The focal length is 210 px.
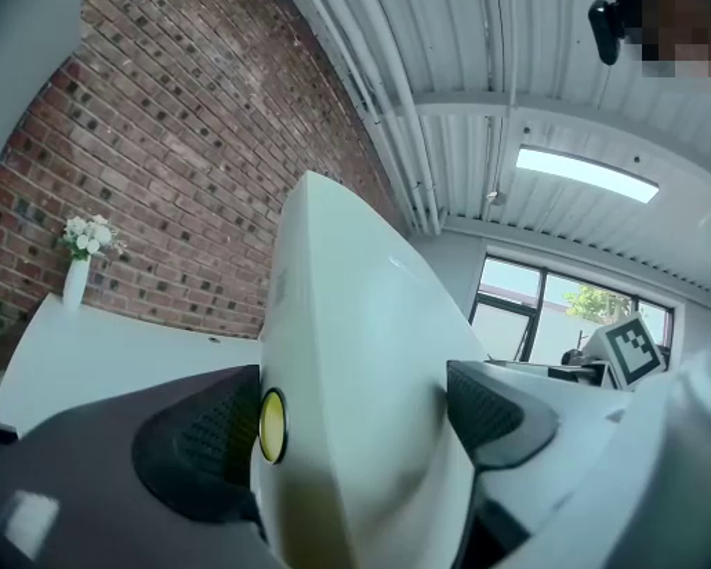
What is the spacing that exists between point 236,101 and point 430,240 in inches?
110.18

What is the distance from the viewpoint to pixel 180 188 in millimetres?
658

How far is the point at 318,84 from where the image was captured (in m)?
0.974

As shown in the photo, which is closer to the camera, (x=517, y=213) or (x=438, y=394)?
(x=438, y=394)

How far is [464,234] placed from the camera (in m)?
2.758

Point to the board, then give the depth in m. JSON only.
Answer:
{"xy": [354, 402], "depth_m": 0.081}

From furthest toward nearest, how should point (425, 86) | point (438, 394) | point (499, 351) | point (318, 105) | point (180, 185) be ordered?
point (499, 351) → point (425, 86) → point (318, 105) → point (180, 185) → point (438, 394)

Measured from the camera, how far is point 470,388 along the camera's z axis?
0.089m

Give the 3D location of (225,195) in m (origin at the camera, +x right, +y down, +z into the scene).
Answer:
(-0.608, -0.405, 0.833)

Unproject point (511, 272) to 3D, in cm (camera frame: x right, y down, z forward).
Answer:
(228.6, -14.0, 261.6)

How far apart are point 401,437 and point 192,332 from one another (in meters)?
1.124

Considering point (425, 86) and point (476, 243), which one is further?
point (476, 243)

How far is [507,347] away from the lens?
2.458 metres

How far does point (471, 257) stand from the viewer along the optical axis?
8.703 ft

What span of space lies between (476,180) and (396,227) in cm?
113.2

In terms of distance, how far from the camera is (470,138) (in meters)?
1.516

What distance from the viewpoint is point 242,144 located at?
31.46 inches

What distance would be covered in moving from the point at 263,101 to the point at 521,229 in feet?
10.510
